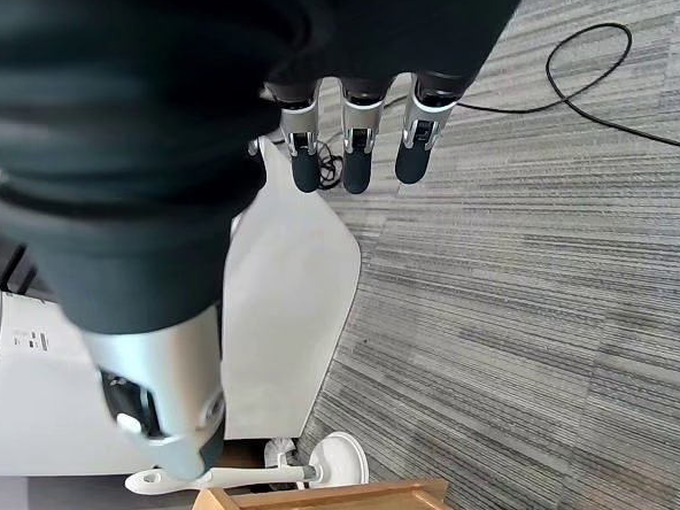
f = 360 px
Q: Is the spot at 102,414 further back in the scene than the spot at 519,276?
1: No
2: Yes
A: 1: No
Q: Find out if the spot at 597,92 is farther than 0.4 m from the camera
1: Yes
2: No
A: 1: Yes
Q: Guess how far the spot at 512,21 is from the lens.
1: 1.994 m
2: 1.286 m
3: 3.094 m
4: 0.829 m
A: 4: 0.829 m
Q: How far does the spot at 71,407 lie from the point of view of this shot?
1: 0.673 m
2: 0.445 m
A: 2: 0.445 m
